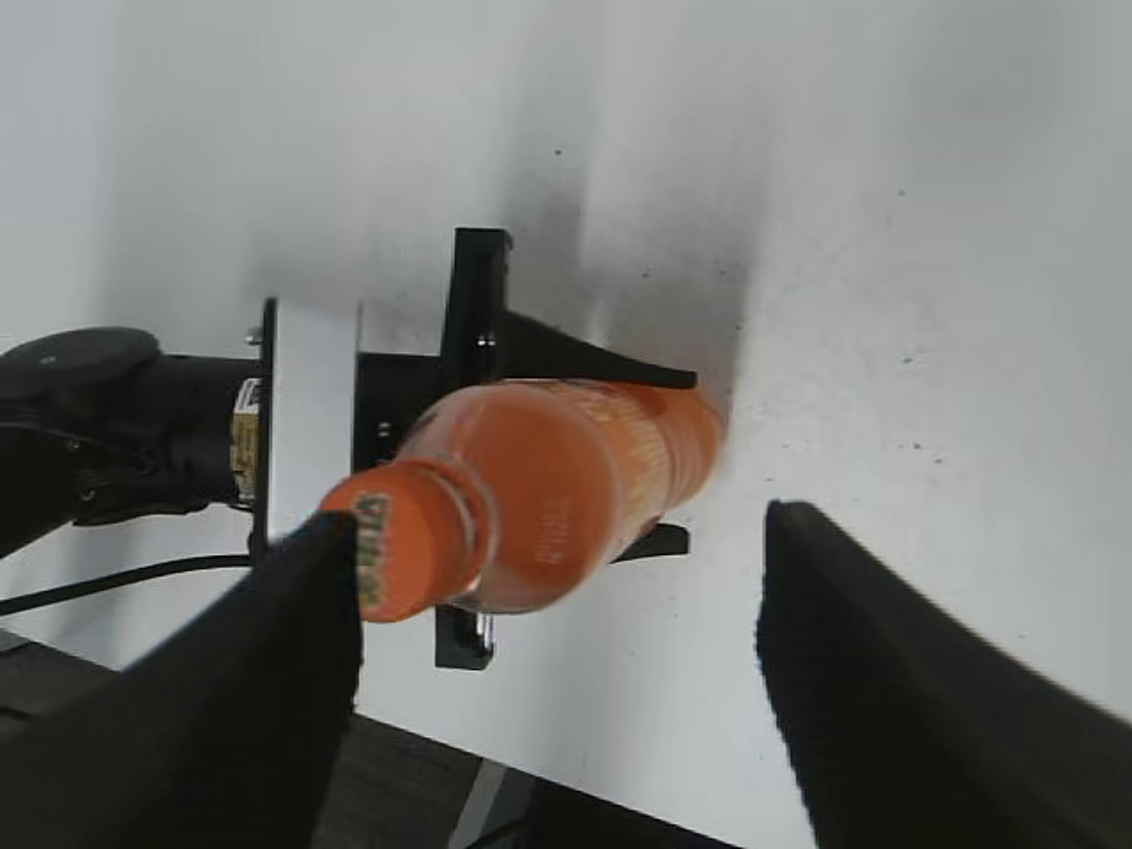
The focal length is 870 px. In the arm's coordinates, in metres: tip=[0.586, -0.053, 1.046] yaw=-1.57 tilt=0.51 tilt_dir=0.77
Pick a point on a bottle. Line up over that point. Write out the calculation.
Bottle: pixel (566, 487)
Going straight down, the gripper lands at: (777, 407)
Error right in the picture ≈ -0.028 m
Error up in the picture ≈ -0.003 m
Picture right, in the arm's axes = (cos(yaw), sin(yaw)) = (cos(-1.57), sin(-1.57)) = (0.001, -1.000)
Picture up, in the arm's axes = (-sin(yaw), cos(yaw)) = (1.000, 0.001)
Move = error right × picture right + error up × picture up = -0.028 × (0.001, -1.000) + (-0.003) × (1.000, 0.001) = (-0.003, 0.028) m
Target = tip + move = (0.586, -0.053) + (-0.003, 0.028) = (0.583, -0.025) m
Distance to move = √((-0.003)² + 0.028²) = 0.028 m
Lined up to begin with (within 0.02 m)? 0.028 ≥ 0.02, so no
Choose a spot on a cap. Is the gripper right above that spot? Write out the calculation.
Cap: pixel (388, 540)
Going straight down, the gripper lands at: (777, 407)
Error right in the picture ≈ -0.046 m
Error up in the picture ≈ -0.005 m
Picture right, in the arm's axes = (cos(yaw), sin(yaw)) = (cos(-1.57), sin(-1.57)) = (0.001, -1.000)
Picture up, in the arm's axes = (-sin(yaw), cos(yaw)) = (1.000, 0.001)
Move = error right × picture right + error up × picture up = -0.046 × (0.001, -1.000) + (-0.005) × (1.000, 0.001) = (-0.005, 0.046) m
Target = tip + move = (0.586, -0.053) + (-0.005, 0.046) = (0.581, -0.007) m
Distance to move = √((-0.005)² + 0.046²) = 0.046 m
Lined up (within 0.02 m)? 0.046 ≥ 0.02, so no
